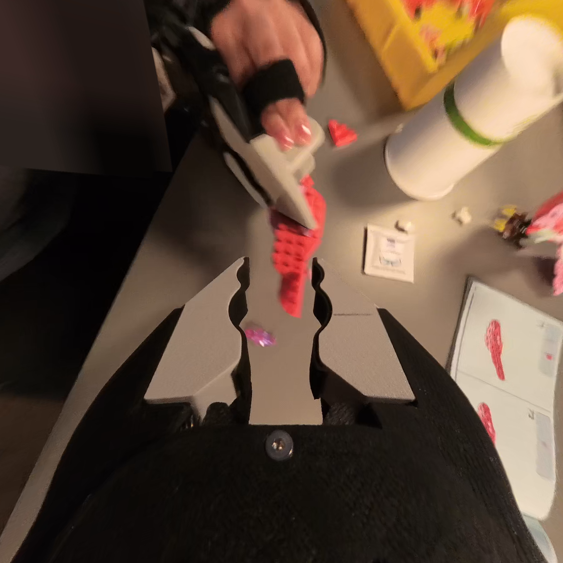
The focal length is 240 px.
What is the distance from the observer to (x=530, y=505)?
218 millimetres

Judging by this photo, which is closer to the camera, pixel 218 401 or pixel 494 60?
pixel 218 401

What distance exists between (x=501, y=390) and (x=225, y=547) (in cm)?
30.9

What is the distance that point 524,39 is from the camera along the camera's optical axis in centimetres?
16.4

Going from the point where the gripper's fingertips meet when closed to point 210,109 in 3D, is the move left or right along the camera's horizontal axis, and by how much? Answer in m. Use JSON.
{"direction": "left", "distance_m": 0.047}

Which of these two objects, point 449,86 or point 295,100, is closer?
point 295,100

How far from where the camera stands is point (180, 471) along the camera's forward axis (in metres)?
0.046

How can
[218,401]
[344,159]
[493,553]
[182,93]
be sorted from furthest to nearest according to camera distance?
[344,159]
[182,93]
[218,401]
[493,553]

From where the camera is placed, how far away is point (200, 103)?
16.6cm

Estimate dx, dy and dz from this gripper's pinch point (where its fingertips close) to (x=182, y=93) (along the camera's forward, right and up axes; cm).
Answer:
(2.7, -7.5, 13.0)

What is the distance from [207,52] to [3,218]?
0.206m

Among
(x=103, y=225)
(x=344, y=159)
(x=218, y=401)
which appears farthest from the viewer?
(x=103, y=225)

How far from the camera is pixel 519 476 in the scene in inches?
8.64

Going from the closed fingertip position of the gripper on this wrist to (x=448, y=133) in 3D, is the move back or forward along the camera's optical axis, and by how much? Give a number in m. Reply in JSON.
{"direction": "forward", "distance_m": 0.045}

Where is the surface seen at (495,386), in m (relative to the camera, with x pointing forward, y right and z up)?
(0.236, 0.214, -0.105)

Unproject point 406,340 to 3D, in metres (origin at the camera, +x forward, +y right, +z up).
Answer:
(0.080, 0.042, -0.020)

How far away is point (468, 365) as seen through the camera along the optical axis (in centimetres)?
23.4

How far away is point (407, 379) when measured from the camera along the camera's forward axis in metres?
0.067

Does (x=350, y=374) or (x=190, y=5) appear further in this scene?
(x=190, y=5)

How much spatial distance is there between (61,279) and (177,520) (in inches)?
12.67

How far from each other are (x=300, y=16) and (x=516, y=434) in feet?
1.299

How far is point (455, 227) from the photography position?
10.33 inches

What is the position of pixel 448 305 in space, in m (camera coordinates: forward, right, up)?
(0.246, 0.173, -0.025)

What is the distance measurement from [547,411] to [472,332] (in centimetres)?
11.0

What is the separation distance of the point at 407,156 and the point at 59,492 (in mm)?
304

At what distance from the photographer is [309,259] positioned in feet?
0.742

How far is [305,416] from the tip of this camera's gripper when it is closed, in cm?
14.0
